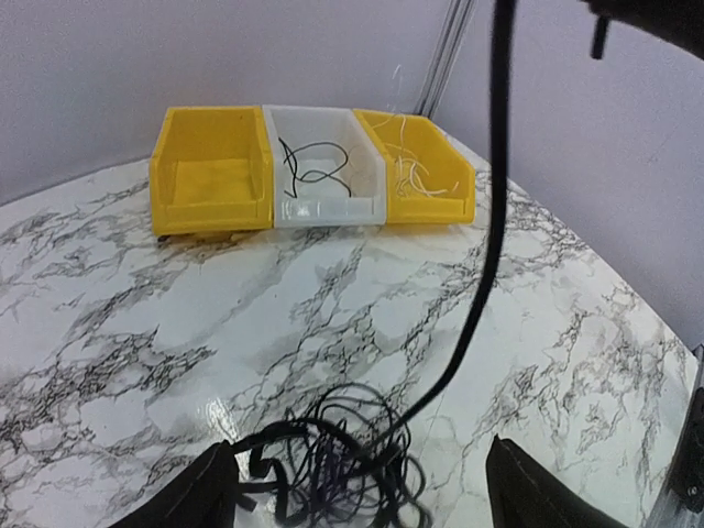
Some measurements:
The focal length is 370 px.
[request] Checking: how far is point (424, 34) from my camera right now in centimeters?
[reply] I'd estimate 61 centimetres.
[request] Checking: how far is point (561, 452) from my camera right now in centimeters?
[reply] I'd estimate 28 centimetres.
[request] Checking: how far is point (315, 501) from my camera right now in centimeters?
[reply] I'd estimate 22 centimetres.
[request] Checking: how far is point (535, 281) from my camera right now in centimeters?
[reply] I'd estimate 43 centimetres.
